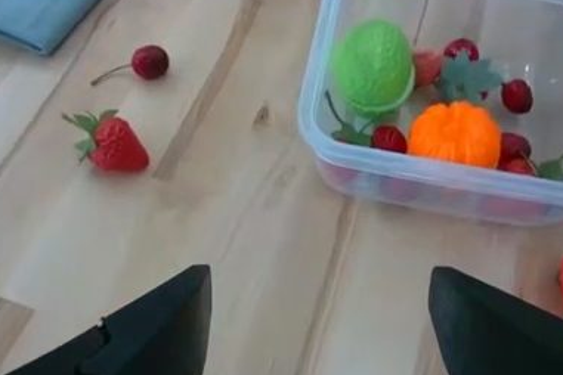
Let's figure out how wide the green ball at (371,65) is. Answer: 5.5 centimetres
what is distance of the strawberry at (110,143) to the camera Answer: 27.7 centimetres
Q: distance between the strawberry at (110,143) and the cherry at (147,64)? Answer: 7.6 centimetres
